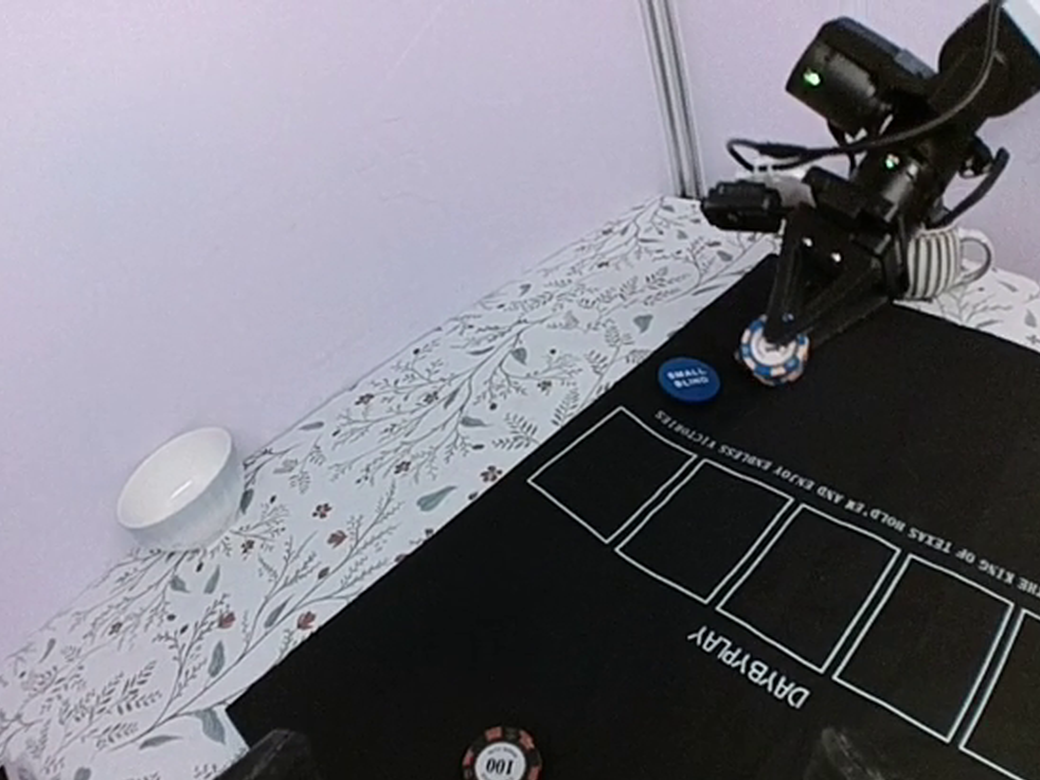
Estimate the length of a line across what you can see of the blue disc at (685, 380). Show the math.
True size ≈ 4.6 cm
Edge pixels: (660, 380), (718, 380)
Size in the image = 718 - 660 = 58 px
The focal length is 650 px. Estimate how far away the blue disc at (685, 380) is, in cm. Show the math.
Depth = focal length * true size / size in the image = 650 * 4.6 / 58 = 51.6 cm
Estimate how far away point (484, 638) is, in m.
0.36
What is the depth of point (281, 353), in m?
0.56
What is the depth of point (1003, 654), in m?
0.27
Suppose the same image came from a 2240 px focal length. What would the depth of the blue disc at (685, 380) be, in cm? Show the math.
Depth = focal length * true size / size in the image = 2240 * 4.6 / 58 = 177.7 cm
